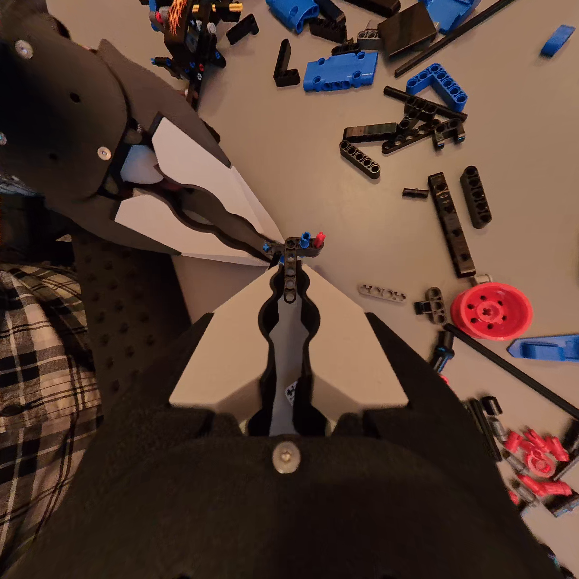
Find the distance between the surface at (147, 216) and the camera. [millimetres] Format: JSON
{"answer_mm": 146}
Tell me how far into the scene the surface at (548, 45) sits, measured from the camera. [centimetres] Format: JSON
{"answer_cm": 14.9}
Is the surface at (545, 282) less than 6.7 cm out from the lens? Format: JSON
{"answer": false}
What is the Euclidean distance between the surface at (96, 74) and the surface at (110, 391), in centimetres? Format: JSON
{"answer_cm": 21.6}
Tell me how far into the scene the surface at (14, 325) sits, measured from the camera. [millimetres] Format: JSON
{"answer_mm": 218}
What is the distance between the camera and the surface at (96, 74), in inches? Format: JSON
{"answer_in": 4.4}
